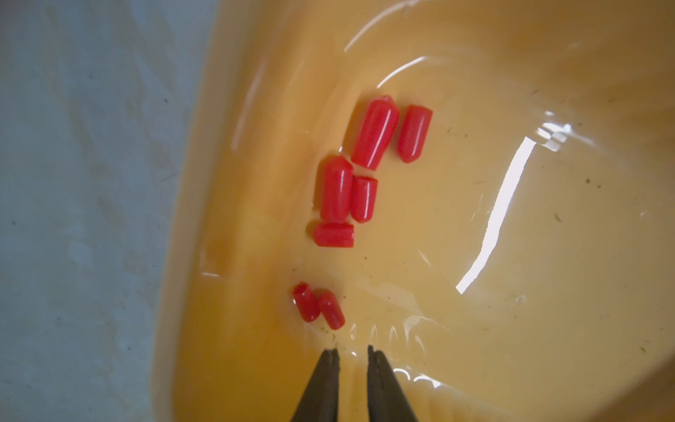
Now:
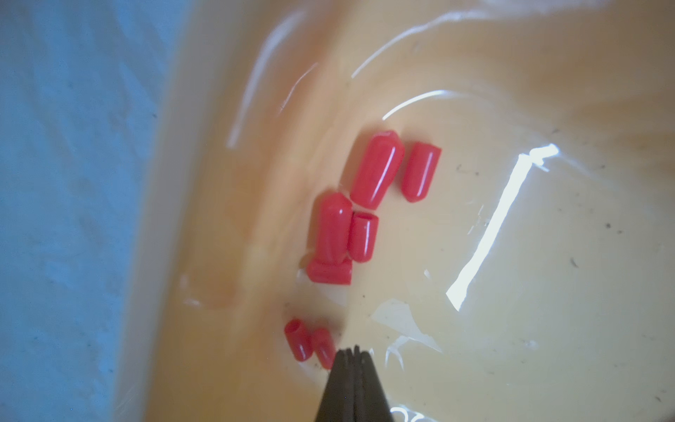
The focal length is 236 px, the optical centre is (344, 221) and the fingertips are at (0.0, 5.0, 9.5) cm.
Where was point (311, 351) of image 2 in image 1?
[318, 312]
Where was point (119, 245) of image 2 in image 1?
[135, 224]
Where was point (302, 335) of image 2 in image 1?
[309, 297]
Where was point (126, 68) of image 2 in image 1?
[140, 58]
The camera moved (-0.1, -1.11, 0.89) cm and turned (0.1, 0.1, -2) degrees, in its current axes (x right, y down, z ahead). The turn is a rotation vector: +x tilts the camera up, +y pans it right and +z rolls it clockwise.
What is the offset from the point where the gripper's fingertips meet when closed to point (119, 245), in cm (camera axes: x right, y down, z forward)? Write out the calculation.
Same point in image 1: (135, 224)
Lens distortion: small
Corrected for the turn = (135, 224) rotated by (-0.1, -0.1, 2) degrees = (134, 217)
Shift in y = 217 - 245 = -28 px
Pixels from centre = 217 - 221 = -4 px
Depth = (focal length * move down - pixels from centre * move ahead) / shift = (236 * (-1.11) - (-4) * 0.89) / (-28) = (-261.96 - (-3.56)) / (-28) = -258.4 / (-28) = 9.2 cm
Right of the camera = (x - centre x) * depth / focal length = (119 - 344) * 9.2 / 236 = -8.8 cm
Down from the camera = (y - centre y) * depth / focal length = (245 - 221) * 9.2 / 236 = 0.9 cm
Offset = (right, down, depth) - fingertips = (-8.8, 0.9, 9.2) - (0.0, 5.0, 9.5) = (-8.8, -4.1, -0.3) cm
Would the fingertips close on that exact spot? no
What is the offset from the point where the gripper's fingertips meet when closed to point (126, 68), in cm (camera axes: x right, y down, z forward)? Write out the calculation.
Same point in image 1: (140, 58)
Lens distortion: small
Corrected for the turn = (140, 58) rotated by (-0.1, -0.1, 2) degrees = (145, 51)
Shift in x = 145 - 126 = 19 px
Pixels from centre = 145 - 344 = -199 px
Depth = (focal length * move right - pixels from centre * move ahead) / shift = (236 * (-0.1) - (-199) * 0.89) / 19 = (-23.6 - (-177.11)) / 19 = 153.51 / 19 = 8.1 cm
Right of the camera ~ -7.4 cm
Down from the camera ~ -4.9 cm
Offset = (right, down, depth) - fingertips = (-7.4, -4.9, 8.1) - (0.0, 5.0, 9.5) = (-7.4, -9.9, -1.4) cm
Would the fingertips close on that exact spot? no
